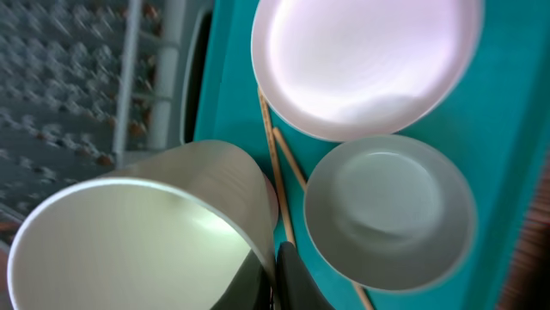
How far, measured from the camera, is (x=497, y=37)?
0.698ft

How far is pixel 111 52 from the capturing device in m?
0.362

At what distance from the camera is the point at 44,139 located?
0.432 meters

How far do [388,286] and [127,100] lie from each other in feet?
0.856

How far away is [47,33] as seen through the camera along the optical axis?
0.408m

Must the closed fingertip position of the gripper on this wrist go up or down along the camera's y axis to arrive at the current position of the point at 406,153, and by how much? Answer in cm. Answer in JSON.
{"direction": "up", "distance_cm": 3.5}

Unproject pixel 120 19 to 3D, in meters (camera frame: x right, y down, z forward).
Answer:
(-0.188, -0.166, 0.343)

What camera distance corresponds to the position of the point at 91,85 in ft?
1.264

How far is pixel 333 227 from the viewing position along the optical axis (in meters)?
0.250

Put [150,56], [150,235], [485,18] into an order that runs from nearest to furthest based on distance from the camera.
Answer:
[150,235]
[485,18]
[150,56]

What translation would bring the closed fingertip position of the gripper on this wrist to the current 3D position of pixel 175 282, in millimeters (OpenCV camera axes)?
(-40, 19, 21)

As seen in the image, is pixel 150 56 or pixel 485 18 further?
pixel 150 56

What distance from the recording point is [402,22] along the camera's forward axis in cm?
23.4

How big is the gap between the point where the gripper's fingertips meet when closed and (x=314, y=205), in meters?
0.149

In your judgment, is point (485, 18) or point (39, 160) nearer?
point (485, 18)

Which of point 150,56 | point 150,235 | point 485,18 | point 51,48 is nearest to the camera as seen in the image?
point 150,235

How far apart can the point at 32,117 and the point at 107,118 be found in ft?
0.569

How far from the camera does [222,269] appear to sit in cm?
13.3

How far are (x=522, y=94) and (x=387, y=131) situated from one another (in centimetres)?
10.0

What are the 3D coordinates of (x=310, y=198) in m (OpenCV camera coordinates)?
(0.032, 0.037, 0.234)

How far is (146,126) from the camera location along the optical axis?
0.270 m

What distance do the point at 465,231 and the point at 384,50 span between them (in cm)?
15.6

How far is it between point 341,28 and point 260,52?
0.079 m

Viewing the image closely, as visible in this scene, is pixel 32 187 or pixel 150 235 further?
pixel 32 187

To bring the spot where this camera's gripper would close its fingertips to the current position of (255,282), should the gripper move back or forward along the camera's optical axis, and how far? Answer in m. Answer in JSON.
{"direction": "back", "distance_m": 0.029}

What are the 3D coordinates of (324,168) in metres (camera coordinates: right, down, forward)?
(0.044, 0.012, 0.236)

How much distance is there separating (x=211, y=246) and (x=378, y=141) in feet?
0.526
